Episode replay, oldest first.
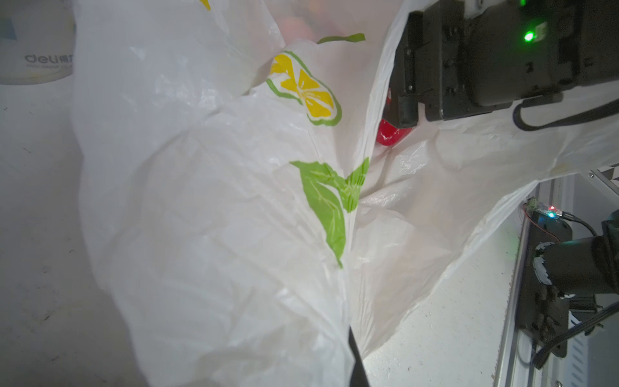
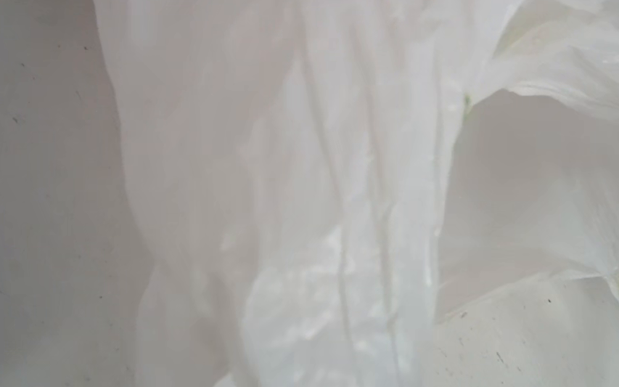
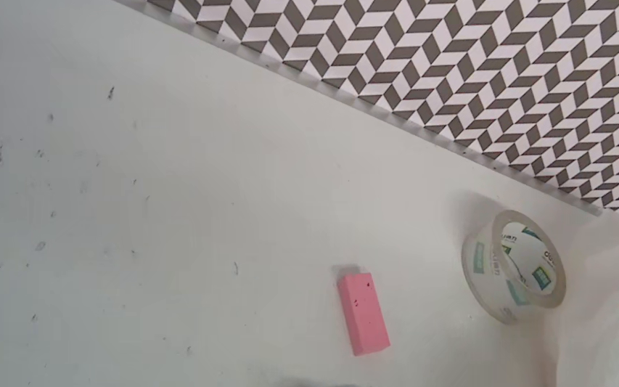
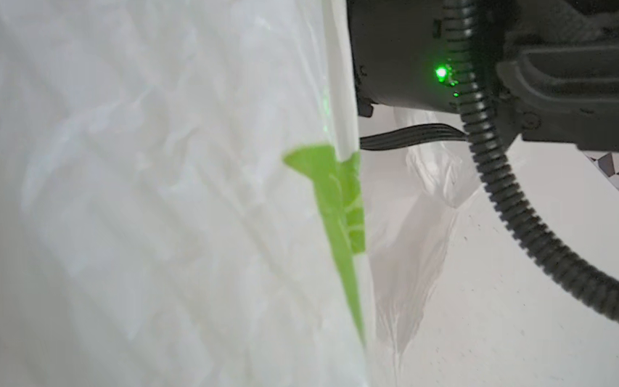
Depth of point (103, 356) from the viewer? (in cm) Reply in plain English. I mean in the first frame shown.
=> It's about 14.4 centimeters away.
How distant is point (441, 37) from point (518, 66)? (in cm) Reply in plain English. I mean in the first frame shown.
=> approx 4.4 centimeters
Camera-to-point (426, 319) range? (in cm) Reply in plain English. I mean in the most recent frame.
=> That's 34.3 centimeters.
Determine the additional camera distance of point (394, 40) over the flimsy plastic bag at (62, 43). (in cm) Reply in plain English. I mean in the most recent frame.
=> Roughly 9.3 centimeters.
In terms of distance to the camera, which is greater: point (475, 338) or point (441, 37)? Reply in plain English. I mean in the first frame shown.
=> Probably point (475, 338).
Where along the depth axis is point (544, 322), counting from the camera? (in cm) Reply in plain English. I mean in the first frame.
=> Depth: 25.9 centimeters.
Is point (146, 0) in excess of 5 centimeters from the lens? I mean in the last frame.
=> yes
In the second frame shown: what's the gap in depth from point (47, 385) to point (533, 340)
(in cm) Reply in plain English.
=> Depth difference is 10.4 centimeters.
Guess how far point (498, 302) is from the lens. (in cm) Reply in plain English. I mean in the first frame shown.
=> Point (498, 302) sits about 26.6 centimeters away.
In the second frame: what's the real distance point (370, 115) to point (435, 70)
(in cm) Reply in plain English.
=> Best guess: 1.4 centimeters.
